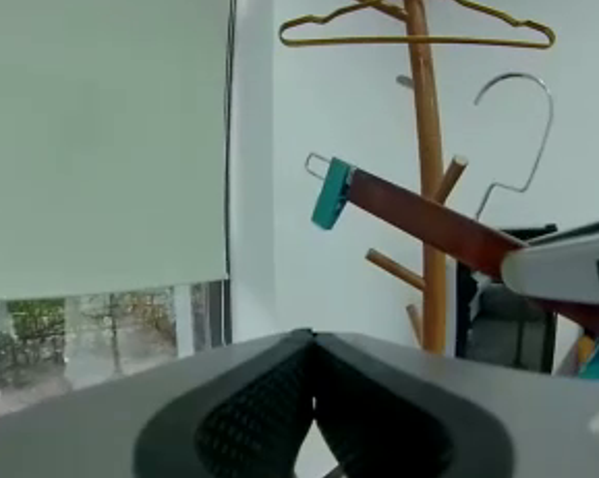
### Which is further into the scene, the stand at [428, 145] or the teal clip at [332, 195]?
the stand

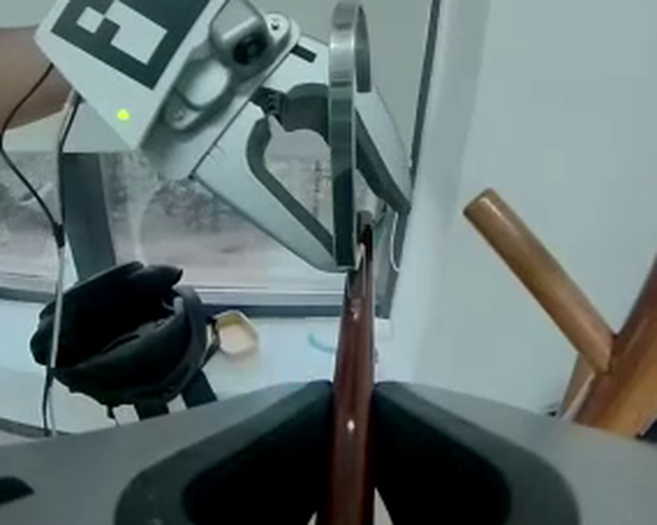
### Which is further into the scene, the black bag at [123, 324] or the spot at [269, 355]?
the spot at [269, 355]

